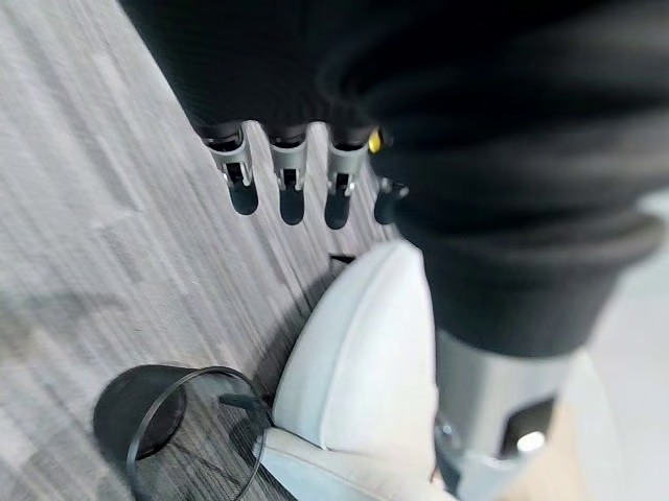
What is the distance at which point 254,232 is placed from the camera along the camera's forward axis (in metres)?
0.817

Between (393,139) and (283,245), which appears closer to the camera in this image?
(393,139)

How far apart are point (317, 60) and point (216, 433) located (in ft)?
2.678

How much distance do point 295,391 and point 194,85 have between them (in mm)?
732

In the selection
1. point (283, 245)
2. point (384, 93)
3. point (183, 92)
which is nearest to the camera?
point (384, 93)

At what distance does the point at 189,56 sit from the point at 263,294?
0.785 m

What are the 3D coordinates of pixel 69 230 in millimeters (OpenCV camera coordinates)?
(-448, -66, 540)

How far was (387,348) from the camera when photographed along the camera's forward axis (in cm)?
63.8

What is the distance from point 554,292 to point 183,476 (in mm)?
820

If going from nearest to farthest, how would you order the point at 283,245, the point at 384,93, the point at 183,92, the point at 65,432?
the point at 384,93 < the point at 183,92 < the point at 65,432 < the point at 283,245

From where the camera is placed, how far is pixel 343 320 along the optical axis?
2.510ft

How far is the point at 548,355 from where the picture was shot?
0.062 metres

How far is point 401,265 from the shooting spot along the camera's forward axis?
0.784 m

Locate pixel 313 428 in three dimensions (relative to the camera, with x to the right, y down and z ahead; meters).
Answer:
(-0.057, 0.313, 0.647)

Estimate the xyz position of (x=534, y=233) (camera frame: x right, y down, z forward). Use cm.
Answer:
(3.1, -0.6, 5.3)

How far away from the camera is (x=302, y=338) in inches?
33.28

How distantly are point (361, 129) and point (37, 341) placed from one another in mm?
640

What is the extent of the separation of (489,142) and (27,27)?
0.780 metres

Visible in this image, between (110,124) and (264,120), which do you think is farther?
(110,124)

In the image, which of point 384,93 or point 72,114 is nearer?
point 384,93

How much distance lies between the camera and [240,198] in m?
0.181

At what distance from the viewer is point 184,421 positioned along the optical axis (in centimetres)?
67.1

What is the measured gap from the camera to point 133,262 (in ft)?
1.996
